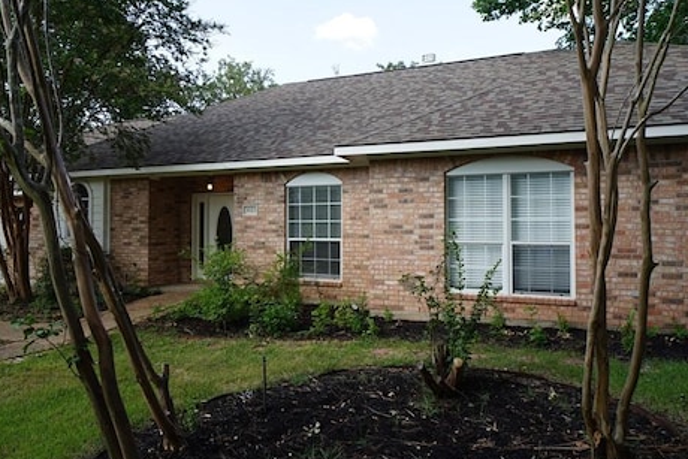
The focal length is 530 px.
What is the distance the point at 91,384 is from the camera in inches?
82.5

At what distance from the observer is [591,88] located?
320cm

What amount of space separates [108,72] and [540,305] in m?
8.44

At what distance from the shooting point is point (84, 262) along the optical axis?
2234 millimetres

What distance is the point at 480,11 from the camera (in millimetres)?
12375

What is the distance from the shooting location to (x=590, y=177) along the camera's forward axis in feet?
10.4

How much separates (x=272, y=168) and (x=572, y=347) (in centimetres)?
617

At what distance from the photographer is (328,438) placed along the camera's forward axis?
378cm

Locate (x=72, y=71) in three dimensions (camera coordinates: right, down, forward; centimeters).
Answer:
(-507, -296, 964)

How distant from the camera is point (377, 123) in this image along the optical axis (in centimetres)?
985

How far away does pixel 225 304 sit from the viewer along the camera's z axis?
28.0 ft

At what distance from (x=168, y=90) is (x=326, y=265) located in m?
4.59

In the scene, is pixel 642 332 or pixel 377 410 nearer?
pixel 642 332

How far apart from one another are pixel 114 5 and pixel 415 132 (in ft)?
20.1

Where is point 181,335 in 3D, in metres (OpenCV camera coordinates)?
(-2.51, 1.64, 8.14)

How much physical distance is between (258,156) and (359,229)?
2597mm

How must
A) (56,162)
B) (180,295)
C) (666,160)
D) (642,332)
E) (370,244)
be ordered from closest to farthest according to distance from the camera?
(56,162) → (642,332) → (666,160) → (370,244) → (180,295)

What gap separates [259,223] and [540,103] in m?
5.71

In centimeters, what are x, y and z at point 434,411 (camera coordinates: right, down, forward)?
(71, 144, 424)

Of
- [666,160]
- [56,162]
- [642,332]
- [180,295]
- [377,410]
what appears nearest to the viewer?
[56,162]

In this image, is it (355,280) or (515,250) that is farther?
(355,280)

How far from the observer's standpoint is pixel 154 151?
12523mm

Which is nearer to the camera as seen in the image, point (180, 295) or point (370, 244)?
point (370, 244)
